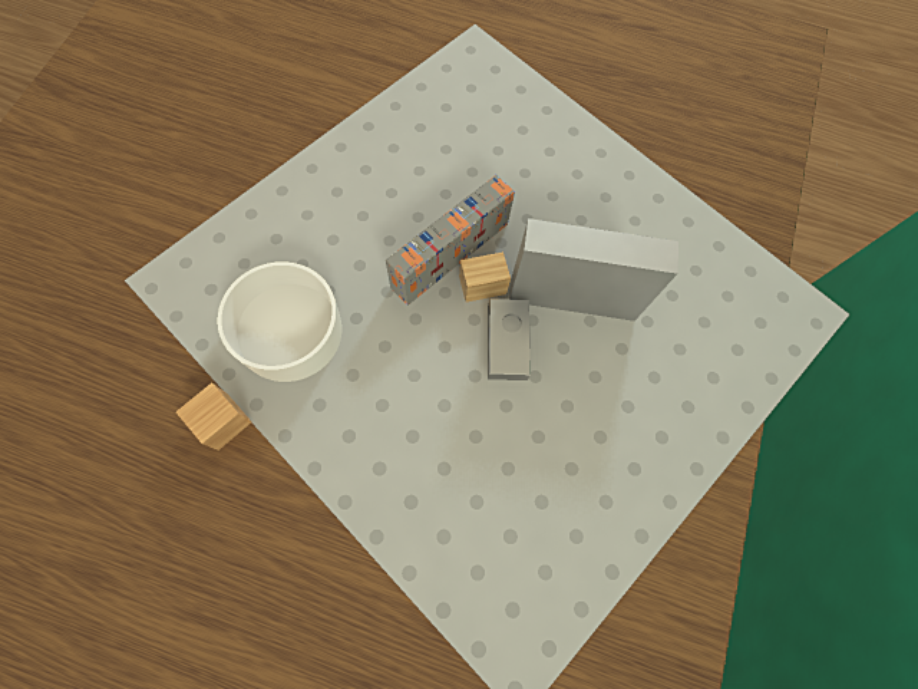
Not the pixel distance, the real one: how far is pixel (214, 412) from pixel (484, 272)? 24.0 cm
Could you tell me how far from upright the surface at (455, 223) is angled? 90 deg
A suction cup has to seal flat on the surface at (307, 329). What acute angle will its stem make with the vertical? 0 deg
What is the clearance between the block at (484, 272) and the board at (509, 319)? 0.8 cm
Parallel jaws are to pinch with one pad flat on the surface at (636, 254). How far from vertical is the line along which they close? 0 deg
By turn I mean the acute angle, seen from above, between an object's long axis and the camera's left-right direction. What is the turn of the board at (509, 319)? 89 deg
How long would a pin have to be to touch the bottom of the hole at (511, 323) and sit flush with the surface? 0.4 cm
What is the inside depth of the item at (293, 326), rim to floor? 3.4 cm
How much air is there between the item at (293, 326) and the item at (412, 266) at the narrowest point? 4.9 cm
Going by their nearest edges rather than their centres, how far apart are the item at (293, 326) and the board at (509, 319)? 12.5 cm
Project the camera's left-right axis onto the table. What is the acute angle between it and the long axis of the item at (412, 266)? 43 deg
